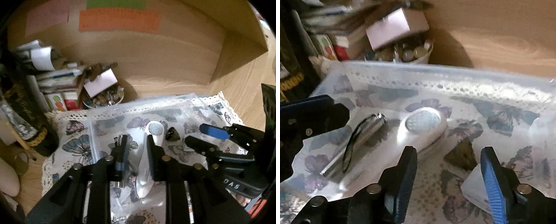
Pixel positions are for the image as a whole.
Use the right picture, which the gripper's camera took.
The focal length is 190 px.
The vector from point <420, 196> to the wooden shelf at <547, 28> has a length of 27.7 cm.
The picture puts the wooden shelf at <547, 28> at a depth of 21.9 cm.
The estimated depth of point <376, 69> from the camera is 22.6 cm.
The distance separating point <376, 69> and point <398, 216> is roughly 18.6 cm.
